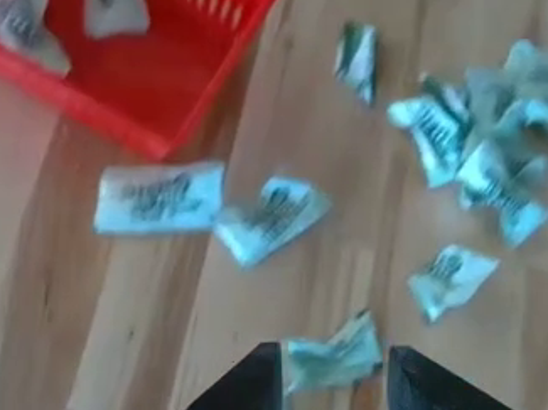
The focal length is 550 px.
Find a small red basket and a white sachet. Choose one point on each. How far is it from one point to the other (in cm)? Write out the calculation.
Small red basket: at (144, 81), depth ≈ 28.5 cm
White sachet: at (117, 14), depth ≈ 28.2 cm
Offset across the image ≈ 3.7 cm
Depth offset = 28.5 − 28.2 = 0.3 cm
Total distance = √(offset across the image² + depth offset²) = √(3.7² + 0.3²) = 3.7 cm
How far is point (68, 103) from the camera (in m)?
0.245
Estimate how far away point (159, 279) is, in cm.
26.9
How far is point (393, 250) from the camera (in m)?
0.301
